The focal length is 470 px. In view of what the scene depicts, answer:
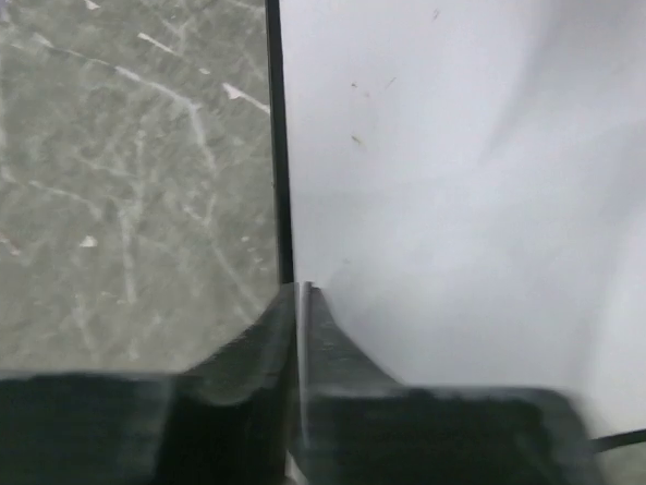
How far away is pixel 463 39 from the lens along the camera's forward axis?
0.781ft

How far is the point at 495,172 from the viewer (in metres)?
0.220

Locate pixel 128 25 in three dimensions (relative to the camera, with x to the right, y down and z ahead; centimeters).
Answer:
(-19.0, -21.1, 45.4)

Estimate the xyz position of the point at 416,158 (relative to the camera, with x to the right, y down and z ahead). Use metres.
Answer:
(0.043, -0.039, 0.216)

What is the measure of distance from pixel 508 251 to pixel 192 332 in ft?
0.798

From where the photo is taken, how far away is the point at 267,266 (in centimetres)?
36.3

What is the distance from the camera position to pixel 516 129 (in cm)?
22.8

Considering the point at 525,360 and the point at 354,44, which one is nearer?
the point at 525,360

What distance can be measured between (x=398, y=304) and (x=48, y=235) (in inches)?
13.33

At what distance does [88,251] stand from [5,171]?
125 mm

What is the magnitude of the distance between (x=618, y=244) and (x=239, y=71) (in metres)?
0.331

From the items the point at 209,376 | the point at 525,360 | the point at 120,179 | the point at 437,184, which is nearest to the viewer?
the point at 209,376

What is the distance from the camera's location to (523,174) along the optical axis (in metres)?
0.221

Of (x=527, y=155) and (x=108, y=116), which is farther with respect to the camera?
(x=108, y=116)

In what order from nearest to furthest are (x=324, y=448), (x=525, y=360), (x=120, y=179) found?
1. (x=324, y=448)
2. (x=525, y=360)
3. (x=120, y=179)

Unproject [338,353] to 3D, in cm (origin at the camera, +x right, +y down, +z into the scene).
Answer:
(0.3, 2.2, 9.3)

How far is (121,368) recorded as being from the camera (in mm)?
358

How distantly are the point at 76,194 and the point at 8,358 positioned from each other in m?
0.144

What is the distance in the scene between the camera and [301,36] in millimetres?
223

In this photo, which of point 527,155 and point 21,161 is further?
point 21,161

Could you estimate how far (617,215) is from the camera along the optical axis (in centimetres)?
22.1

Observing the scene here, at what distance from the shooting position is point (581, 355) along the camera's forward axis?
0.199m

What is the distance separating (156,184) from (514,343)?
31.4cm
